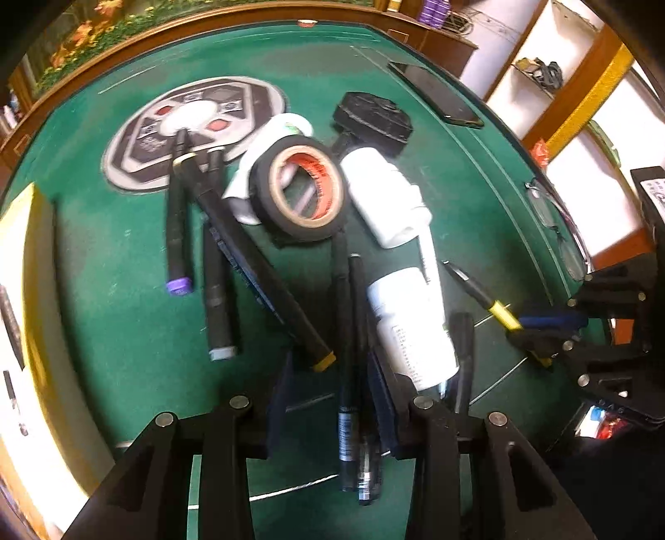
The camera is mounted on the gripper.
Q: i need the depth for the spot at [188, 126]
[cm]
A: Close to 17.4 centimeters.
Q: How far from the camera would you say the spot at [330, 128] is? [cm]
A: It's 19.2 centimeters away.
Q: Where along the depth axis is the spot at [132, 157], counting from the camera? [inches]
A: Its depth is about 6.2 inches.
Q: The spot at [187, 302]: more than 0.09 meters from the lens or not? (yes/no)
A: Yes
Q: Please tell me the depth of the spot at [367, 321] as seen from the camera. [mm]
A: Roughly 125 millimeters.
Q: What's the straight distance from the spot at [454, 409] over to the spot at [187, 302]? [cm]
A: About 16.3 centimeters, straight-line.
